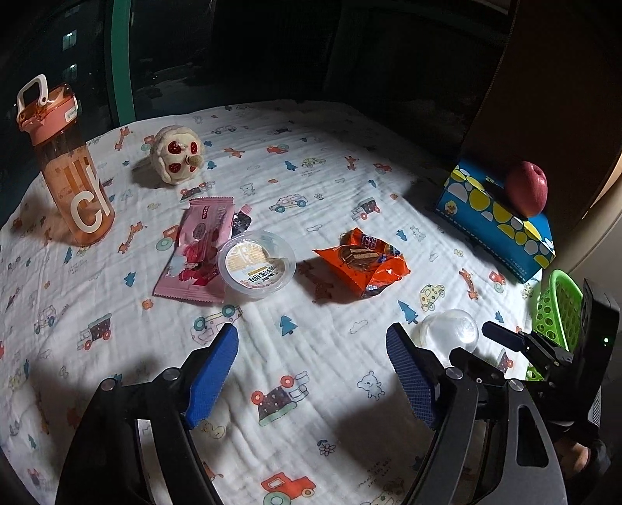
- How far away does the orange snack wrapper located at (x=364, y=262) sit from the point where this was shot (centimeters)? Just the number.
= 23.4
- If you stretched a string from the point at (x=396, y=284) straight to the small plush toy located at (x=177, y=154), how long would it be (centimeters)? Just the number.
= 32.5
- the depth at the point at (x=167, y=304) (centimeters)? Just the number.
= 20.2
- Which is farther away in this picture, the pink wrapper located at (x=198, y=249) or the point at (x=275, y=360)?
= pink wrapper located at (x=198, y=249)
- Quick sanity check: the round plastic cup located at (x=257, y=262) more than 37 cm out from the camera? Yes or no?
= no
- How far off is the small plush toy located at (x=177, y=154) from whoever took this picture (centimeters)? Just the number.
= 26.1
